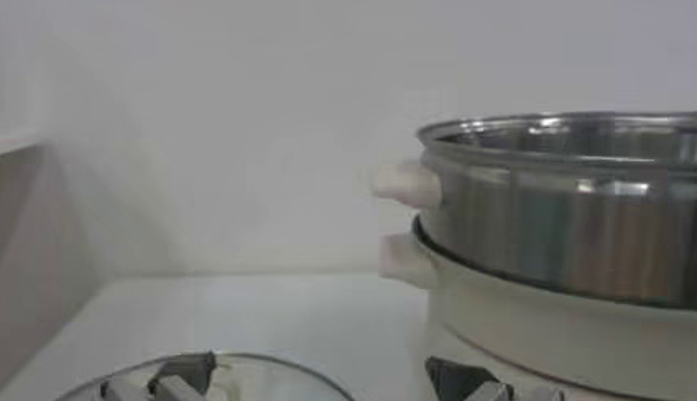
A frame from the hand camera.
Of pixel [283, 5] and pixel [586, 303], which has the smaller depth?
Pixel [586, 303] sits closer.

what is distance between pixel [451, 288] and pixel [359, 20]
About 41.1 cm apart.

Range to pixel [350, 25]?
Roughly 66.9 cm.

Compute the depth of pixel [359, 20] in camera coordinates.
Close to 66.8 cm.

depth from camera for pixel [451, 288]
Approximately 36.8 cm.

